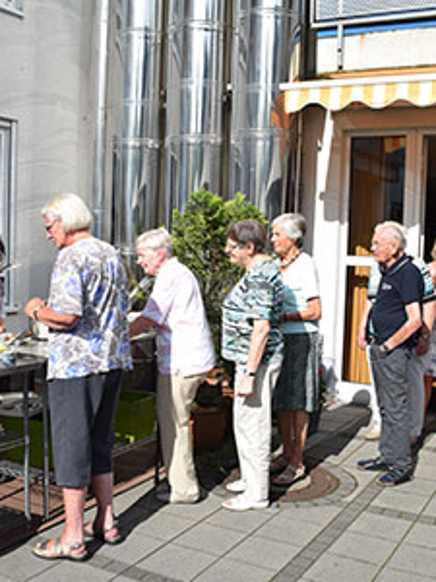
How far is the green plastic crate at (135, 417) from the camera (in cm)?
468.0
